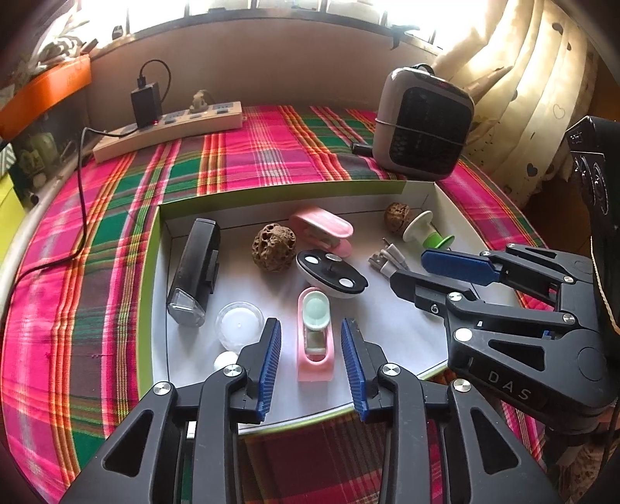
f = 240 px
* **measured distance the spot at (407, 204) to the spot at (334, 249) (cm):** 10.3
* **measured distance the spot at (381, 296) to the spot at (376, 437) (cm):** 9.3
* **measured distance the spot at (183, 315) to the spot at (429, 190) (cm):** 22.8
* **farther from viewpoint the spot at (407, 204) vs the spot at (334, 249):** spot at (407, 204)
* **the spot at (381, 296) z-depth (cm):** 15.8
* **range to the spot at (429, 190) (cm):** 20.4
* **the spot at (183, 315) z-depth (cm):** 11.4
